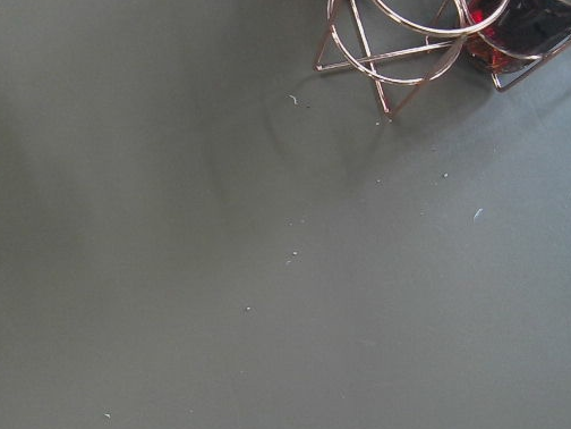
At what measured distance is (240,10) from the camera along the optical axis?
369 mm

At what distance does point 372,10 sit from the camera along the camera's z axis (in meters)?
0.383

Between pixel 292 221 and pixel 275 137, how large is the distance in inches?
2.30

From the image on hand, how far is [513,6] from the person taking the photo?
12.12 inches

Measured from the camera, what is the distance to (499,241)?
14.45 inches

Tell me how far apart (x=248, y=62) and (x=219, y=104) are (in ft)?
0.121

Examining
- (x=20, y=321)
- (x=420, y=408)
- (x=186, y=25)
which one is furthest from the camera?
(x=186, y=25)

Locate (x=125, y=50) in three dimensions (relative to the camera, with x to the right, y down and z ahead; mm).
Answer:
(-107, -109, 353)

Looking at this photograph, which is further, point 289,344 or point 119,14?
point 119,14

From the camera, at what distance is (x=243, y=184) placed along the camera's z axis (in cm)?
34.9

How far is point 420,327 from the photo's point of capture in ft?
1.144

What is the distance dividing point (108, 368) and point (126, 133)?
0.485 ft

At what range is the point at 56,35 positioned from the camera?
0.349 metres

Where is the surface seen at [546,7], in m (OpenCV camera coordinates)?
(0.147, -0.116, 0.294)

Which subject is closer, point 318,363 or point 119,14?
point 318,363

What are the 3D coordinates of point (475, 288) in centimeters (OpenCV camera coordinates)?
(13.0, 5.1, 35.9)

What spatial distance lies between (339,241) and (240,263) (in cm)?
6.7

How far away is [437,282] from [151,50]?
249mm

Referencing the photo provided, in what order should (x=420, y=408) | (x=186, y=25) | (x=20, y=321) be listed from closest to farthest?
(x=20, y=321), (x=420, y=408), (x=186, y=25)

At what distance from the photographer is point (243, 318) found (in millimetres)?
334

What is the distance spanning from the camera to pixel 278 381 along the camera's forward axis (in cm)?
33.0

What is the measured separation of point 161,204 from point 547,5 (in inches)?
10.07

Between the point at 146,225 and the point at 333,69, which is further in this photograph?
the point at 333,69
